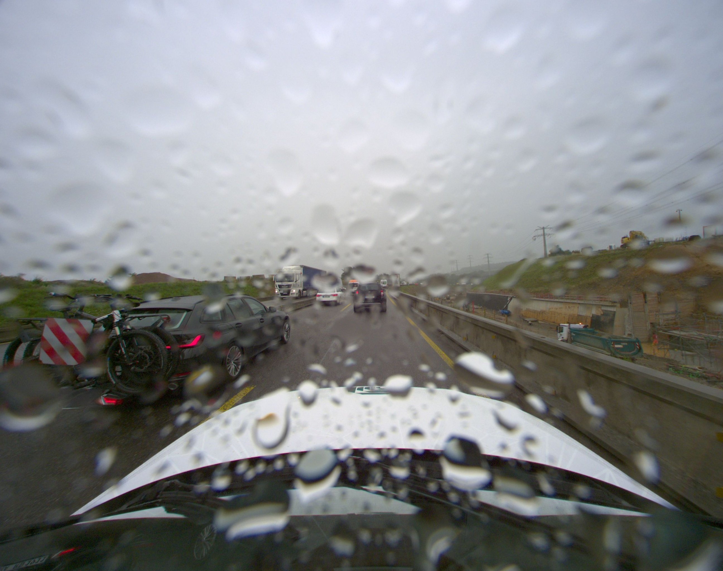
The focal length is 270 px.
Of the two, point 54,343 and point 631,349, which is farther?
point 631,349

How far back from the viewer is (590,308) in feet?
155

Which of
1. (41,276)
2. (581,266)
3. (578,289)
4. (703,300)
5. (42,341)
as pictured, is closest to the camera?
(42,341)

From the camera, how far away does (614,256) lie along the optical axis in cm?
5973

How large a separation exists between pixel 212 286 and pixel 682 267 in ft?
236

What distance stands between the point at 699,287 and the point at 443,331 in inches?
2261

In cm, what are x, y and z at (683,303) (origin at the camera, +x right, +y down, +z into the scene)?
(4746, 293, 4046)

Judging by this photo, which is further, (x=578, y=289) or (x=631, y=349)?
(x=578, y=289)

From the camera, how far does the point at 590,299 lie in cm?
5090

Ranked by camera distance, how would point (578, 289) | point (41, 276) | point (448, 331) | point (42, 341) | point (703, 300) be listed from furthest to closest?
point (578, 289) → point (703, 300) → point (41, 276) → point (448, 331) → point (42, 341)

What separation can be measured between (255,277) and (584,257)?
82.7m

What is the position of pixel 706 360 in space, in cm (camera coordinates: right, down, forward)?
(3529, 786, 2812)

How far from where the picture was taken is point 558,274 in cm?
7413

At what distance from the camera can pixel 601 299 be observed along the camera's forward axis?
48.1 m

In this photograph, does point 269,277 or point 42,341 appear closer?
point 42,341

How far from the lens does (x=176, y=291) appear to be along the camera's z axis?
1119 inches

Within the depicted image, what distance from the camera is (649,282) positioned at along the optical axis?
4390 cm

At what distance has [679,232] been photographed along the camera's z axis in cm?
5355

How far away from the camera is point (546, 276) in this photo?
261ft

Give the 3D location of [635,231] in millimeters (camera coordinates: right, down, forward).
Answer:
(63465, -12138, 63859)

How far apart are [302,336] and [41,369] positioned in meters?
5.75

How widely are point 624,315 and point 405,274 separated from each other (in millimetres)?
33867

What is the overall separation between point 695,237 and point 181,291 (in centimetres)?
8326
